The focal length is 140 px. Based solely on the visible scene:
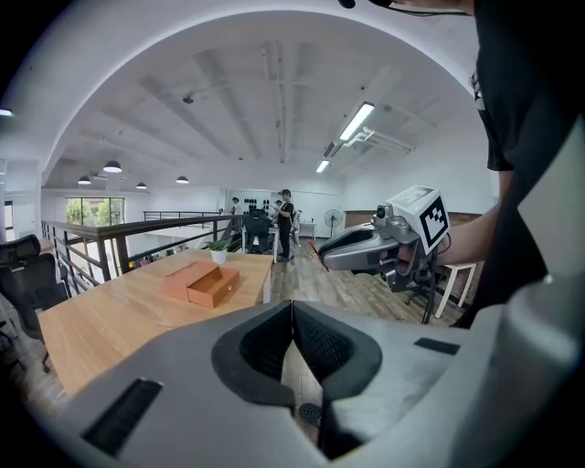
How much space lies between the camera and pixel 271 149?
4.671 m

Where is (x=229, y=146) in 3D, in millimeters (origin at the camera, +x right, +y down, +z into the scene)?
(-2315, -3248, 4390)

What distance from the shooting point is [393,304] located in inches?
63.98

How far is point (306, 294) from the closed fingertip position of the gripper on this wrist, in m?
2.008

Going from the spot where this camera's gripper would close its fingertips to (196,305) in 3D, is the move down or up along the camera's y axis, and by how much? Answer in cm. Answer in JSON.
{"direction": "down", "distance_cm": 22.5}

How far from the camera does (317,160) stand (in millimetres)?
5206

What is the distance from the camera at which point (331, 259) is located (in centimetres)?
18.6

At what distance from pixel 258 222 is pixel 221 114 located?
3.117m

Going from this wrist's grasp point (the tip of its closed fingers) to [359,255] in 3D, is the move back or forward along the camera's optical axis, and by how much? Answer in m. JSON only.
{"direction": "forward", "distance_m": 0.067}

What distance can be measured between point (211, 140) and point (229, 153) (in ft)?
3.919

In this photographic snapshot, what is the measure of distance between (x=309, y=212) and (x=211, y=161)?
4956 millimetres

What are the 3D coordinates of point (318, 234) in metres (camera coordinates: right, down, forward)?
(1.207, 0.034, 6.225)

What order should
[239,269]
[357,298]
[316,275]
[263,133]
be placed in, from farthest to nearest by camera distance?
[263,133] → [316,275] → [357,298] → [239,269]

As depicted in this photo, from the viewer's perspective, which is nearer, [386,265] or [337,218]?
[386,265]

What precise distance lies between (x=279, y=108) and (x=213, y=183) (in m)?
4.367

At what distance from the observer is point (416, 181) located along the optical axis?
2297 mm

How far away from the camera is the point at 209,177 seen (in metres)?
5.292

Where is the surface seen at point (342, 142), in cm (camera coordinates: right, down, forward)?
(117.5, -215.0, 278.3)

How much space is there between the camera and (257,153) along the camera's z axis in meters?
4.942

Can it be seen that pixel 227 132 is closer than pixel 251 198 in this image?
Yes

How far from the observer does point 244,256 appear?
1089mm

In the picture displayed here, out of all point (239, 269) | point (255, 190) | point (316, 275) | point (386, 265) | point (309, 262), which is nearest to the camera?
point (386, 265)

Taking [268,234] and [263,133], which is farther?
[263,133]

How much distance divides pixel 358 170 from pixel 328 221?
2.468 metres

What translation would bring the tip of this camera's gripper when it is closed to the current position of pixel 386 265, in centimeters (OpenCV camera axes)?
(13.9, -0.4, 7.8)

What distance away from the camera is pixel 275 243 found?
9.786ft

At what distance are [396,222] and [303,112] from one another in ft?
12.365
